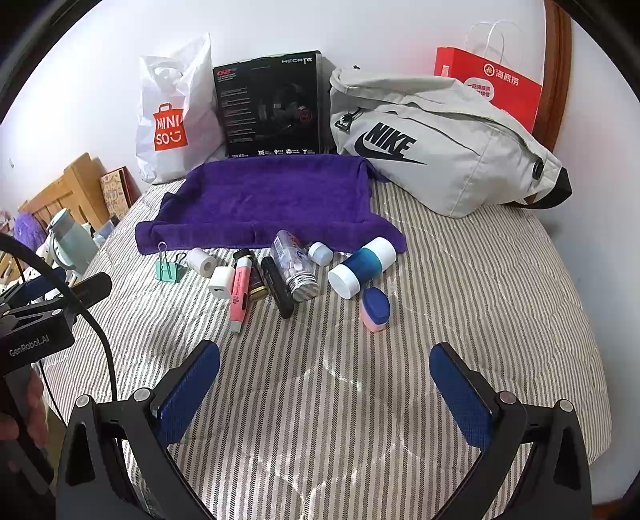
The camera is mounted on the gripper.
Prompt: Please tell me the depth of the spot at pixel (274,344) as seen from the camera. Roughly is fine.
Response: About 0.23 meters

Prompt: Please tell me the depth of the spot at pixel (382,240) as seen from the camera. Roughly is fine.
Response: About 0.27 meters

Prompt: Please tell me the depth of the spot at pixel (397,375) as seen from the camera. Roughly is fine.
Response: About 0.20 meters

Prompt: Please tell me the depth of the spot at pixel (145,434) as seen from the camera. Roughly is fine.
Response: About 0.04 meters

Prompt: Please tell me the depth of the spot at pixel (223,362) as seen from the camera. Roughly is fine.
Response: About 0.22 meters

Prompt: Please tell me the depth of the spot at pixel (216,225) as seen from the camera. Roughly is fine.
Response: About 0.29 meters

